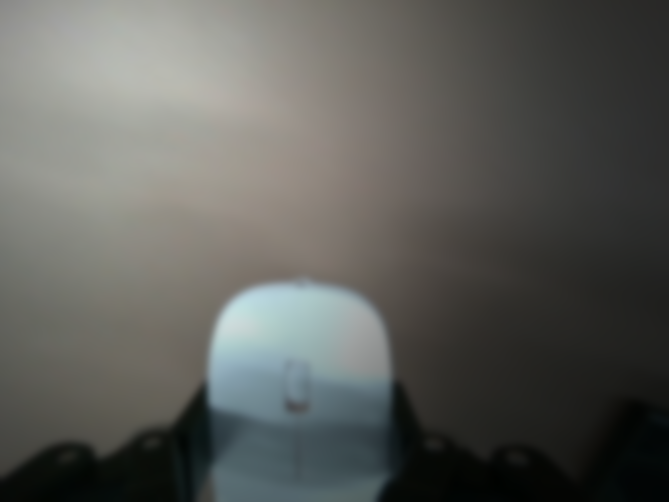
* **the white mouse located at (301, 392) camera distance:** 12.6 centimeters
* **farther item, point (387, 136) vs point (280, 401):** point (387, 136)
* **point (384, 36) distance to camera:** 22.8 centimeters
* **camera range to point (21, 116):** 25.7 centimeters
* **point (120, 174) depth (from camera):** 25.9 centimeters
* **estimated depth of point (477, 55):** 22.6 centimeters
